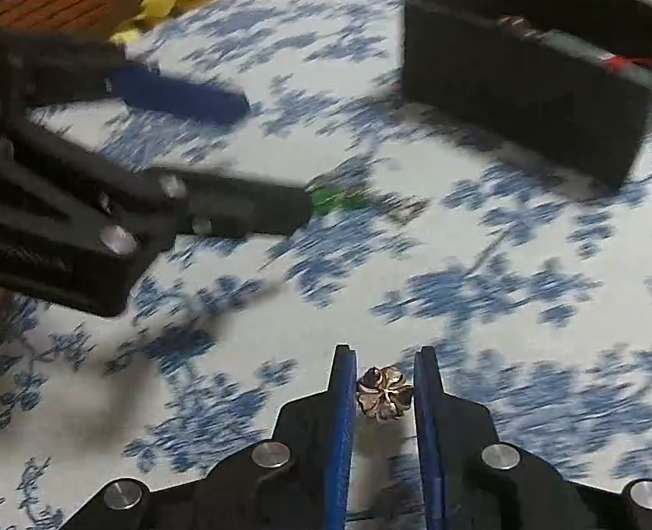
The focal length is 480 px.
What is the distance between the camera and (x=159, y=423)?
14.4 centimetres

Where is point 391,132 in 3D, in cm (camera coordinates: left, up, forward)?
(-3.1, 6.5, 22.9)

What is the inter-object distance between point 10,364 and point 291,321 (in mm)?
119

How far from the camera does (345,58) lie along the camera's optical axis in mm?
286

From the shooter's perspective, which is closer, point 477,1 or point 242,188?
point 242,188

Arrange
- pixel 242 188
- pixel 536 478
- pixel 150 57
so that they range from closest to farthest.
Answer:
pixel 536 478 → pixel 242 188 → pixel 150 57

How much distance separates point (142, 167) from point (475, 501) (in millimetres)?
220

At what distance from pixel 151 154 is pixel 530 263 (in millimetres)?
191

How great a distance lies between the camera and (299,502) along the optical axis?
74 millimetres

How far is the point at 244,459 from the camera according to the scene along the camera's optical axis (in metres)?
0.08

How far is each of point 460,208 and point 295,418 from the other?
0.12m

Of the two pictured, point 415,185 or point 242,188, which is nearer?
point 242,188

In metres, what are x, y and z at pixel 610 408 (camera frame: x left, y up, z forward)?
(-0.088, -0.047, 0.128)

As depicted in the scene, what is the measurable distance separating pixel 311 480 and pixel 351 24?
1.061 ft

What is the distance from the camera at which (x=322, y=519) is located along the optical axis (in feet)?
0.23

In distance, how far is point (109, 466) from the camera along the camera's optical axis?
13.5cm

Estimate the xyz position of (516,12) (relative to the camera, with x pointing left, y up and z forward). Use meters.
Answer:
(-0.124, 0.170, 0.275)

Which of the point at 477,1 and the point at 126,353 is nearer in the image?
the point at 126,353

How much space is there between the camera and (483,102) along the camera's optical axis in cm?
21.2

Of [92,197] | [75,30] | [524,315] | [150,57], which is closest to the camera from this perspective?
[92,197]

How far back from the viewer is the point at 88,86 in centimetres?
15.6

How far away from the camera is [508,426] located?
13.1cm

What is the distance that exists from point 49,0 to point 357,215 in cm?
81.4
